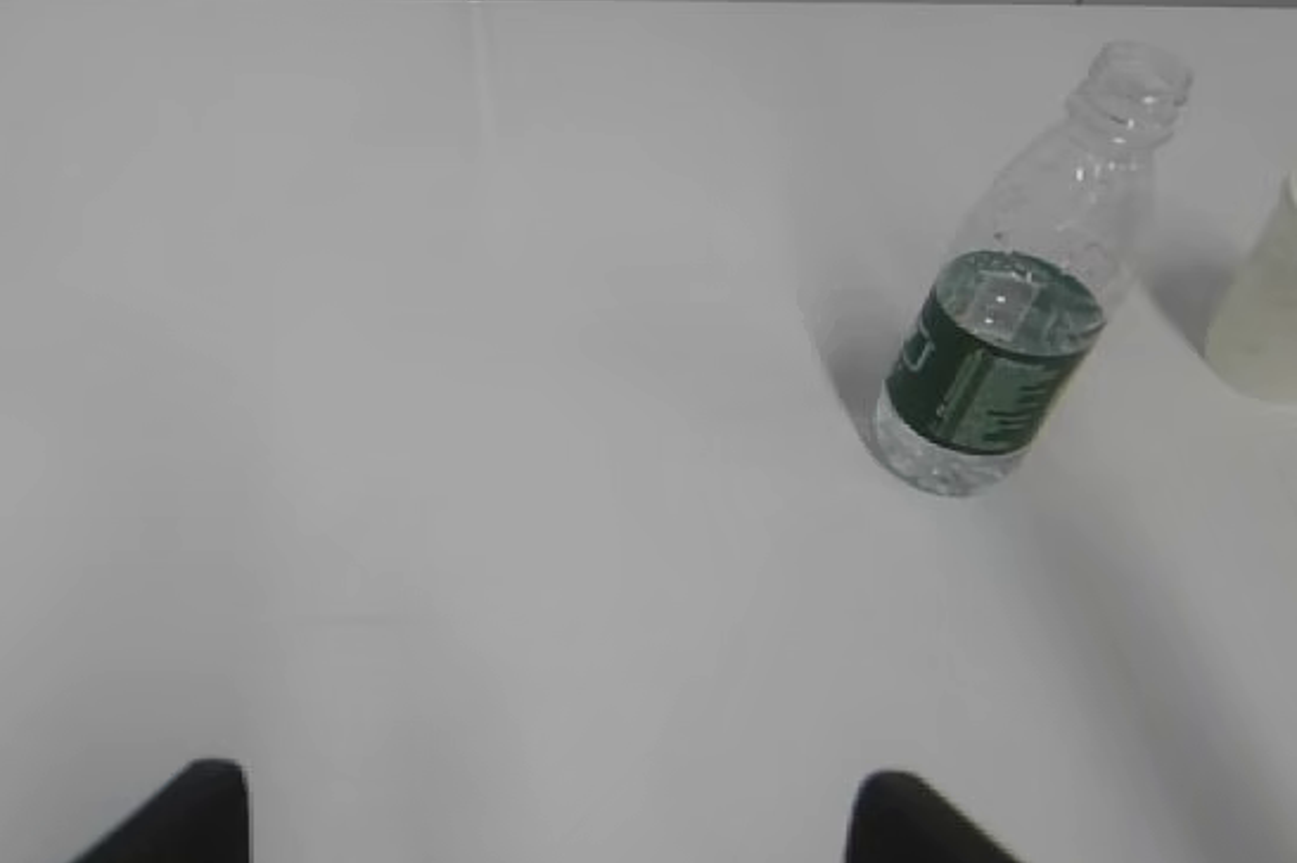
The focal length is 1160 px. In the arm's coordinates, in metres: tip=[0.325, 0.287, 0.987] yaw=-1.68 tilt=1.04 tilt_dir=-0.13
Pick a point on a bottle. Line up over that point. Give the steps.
Bottle: at (1018, 288)
Where the gripper would land: below the image
Offset right in the image: about 0.168 m
Offset up in the image: about 0.265 m
Image right, in the arm's axes = (cos(yaw), sin(yaw)) = (cos(-1.68), sin(-1.68)) = (-0.109, -0.994)
Image up, in the arm's axes = (-sin(yaw), cos(yaw)) = (0.994, -0.109)
Move = offset right * image right + offset up * image up = 0.168 * (-0.109, -0.994) + 0.265 * (0.994, -0.109) = (0.245, -0.196) m
Target = tip + move = (0.325, 0.287) + (0.245, -0.196) = (0.570, 0.091) m
Distance to move = sqrt(0.245^2 + (-0.196)^2) = 0.314 m
Lined up before moving (within 0.02 m)? 0.314 >= 0.02, so no
